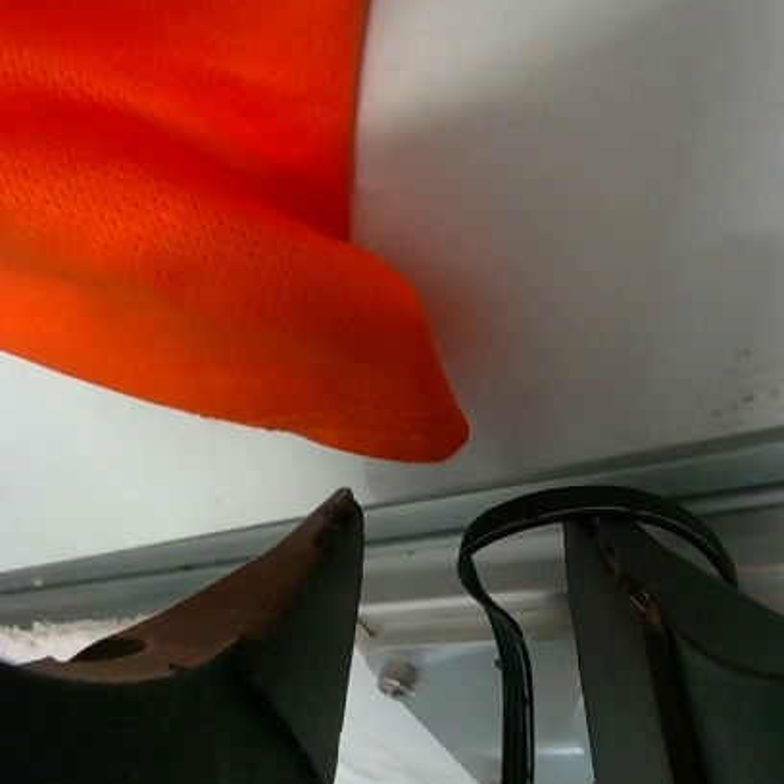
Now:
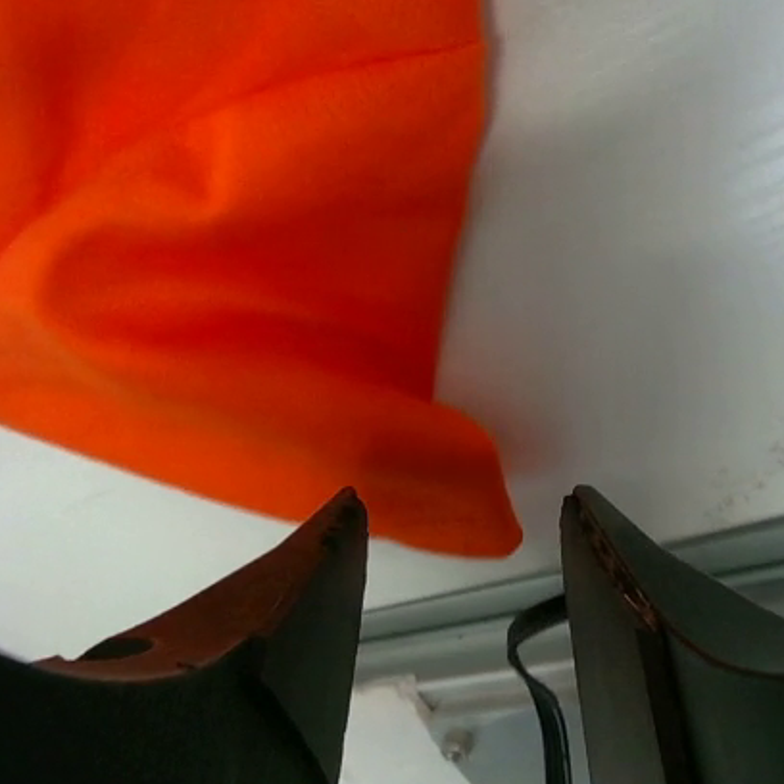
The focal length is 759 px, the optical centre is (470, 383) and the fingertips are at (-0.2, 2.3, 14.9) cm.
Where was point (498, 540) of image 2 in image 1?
[436, 438]
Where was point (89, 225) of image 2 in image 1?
out of view
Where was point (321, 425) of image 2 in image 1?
[193, 272]
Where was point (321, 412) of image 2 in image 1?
[192, 254]
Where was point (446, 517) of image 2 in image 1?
[365, 404]
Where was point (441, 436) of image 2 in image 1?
[357, 292]
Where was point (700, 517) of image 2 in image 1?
[706, 418]
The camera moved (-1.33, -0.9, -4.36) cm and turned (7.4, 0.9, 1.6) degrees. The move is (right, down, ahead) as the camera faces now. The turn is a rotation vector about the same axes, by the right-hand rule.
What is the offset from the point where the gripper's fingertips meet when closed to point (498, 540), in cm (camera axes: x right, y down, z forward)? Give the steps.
In image 1: (436, 438)
Lens distortion: small
With the camera's turn undone = (436, 438) rotated by (-7.4, -0.9, -1.6) degrees = (426, 539)
Parallax in x = 426 - 498 = -72 px
Pixels from centre = 426 - 470 = -44 px
Depth = (focal length × move right - pixels from centre × move ahead) / parallax = (759 × (-1.33) - (-44) × (-4.36)) / (-72) = (-1009.47 - 191.84) / (-72) = -1201.31 / (-72) = 16.7 cm
Right of the camera = (x - centre x) × depth / focal length = (498 - 470) × 16.7 / 759 = 0.6 cm
Down from the camera = (y - centre y) × depth / focal length = (540 - 383) × 16.7 / 759 = 3.5 cm
From the fingertips = (right, down, depth) - fingertips = (0.6, 3.5, 16.7) - (-0.2, 2.3, 14.9) = (0.8, 1.2, 1.8) cm
Between the fingers? no
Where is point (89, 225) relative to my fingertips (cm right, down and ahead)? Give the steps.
In image 1: out of view, so can't triangulate
Depth by eye ≈ 13.0 cm
Right of the camera = (x - centre x) × depth / focal length = (89 - 470) × 13.0 / 759 = -6.5 cm
Down from the camera = (y - centre y) × depth / focal length = (225 - 383) × 13.0 / 759 = -2.7 cm
From the fingertips = (right, down, depth) - fingertips = (-6.5, -2.7, 13.0) - (-0.2, 2.3, 14.9) = (-6.3, -5.0, -1.9) cm
Between the fingers? no
